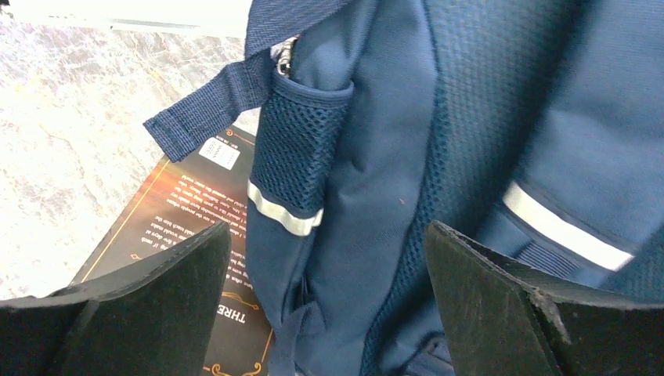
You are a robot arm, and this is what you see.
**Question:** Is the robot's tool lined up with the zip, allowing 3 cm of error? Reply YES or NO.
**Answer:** NO.

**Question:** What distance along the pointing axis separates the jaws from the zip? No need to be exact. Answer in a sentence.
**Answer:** The gripper's remaining advance to be level with the zip is 8 cm.

